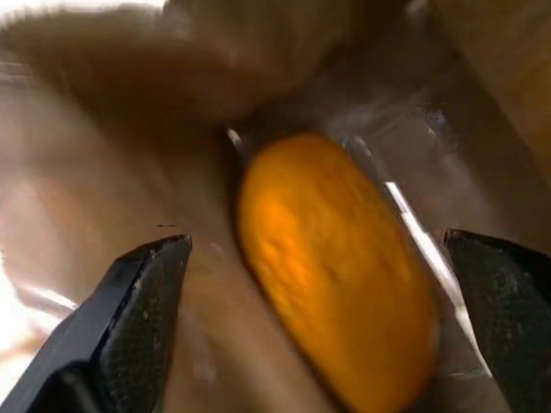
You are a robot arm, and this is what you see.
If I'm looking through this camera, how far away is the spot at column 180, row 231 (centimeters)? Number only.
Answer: 12.0
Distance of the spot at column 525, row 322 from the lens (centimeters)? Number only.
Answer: 7.0
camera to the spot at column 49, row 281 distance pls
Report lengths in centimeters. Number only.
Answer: 8.0
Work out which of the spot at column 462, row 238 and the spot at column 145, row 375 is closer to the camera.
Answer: spot at column 145, row 375
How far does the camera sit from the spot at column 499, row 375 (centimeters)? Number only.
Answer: 7.6
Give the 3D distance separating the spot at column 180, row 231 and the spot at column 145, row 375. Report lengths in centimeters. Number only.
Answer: 5.5
